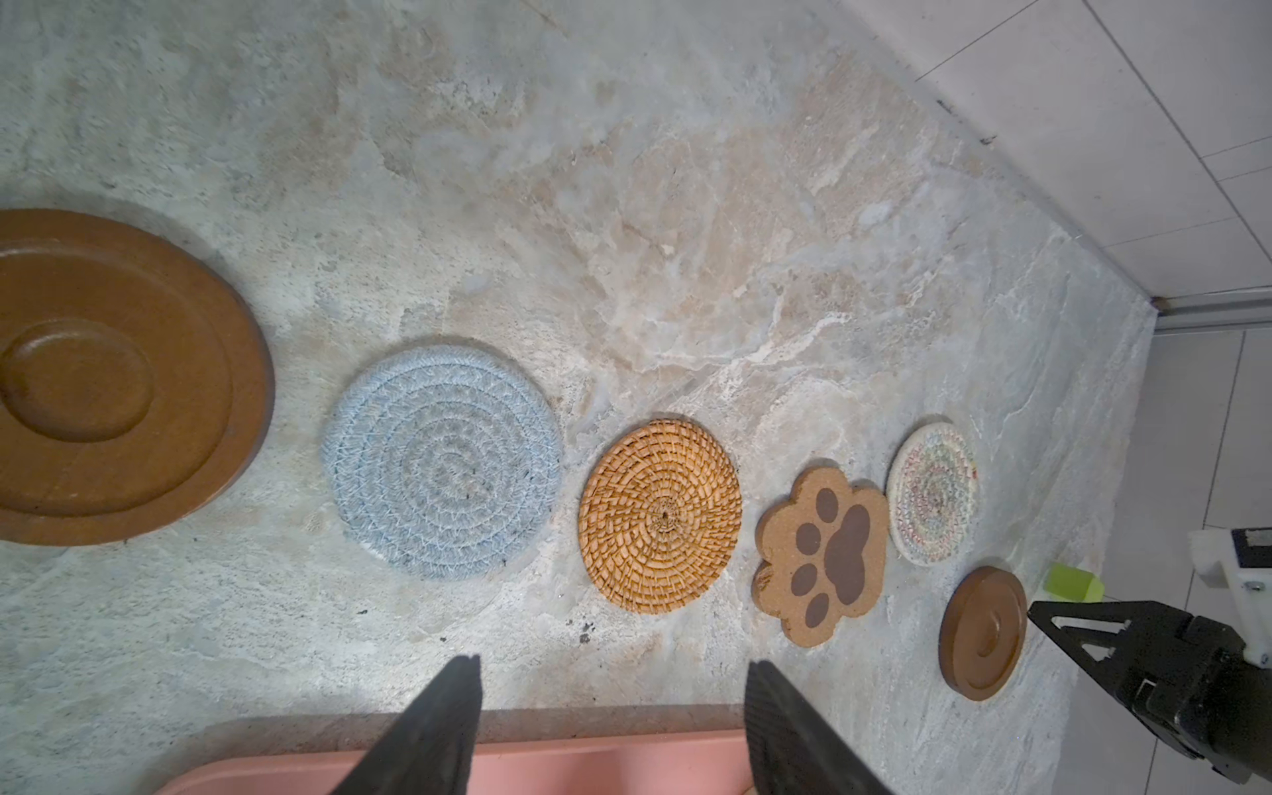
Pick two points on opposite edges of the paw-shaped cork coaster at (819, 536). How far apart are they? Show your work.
Real size ≈ 11.7 cm
Edge pixels: (809, 646), (830, 467)
Size in pixels = √((830 - 809)² + (646 - 467)²) = 180 px
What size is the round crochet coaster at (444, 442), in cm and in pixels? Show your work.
Real size ≈ 10.4 cm
Edge pixels: (409, 350), (482, 572)
Size in pixels = √((482 - 409)² + (572 - 350)²) = 234 px
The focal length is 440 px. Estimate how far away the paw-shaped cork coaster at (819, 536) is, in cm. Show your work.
Depth = focal length × real size / size in pixels = 440 × 11.7 / 180 = 28.6 cm
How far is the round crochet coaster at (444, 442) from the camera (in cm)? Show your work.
Depth = focal length × real size / size in pixels = 440 × 10.4 / 234 = 19.6 cm
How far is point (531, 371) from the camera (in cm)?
22.6
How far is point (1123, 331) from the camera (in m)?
0.454
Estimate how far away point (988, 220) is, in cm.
36.0
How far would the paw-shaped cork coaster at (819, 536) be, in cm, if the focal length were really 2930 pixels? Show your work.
Depth = focal length × real size / size in pixels = 2930 × 11.7 / 180 = 190.4 cm
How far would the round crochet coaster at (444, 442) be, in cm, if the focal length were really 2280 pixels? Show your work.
Depth = focal length × real size / size in pixels = 2280 × 10.4 / 234 = 101.3 cm
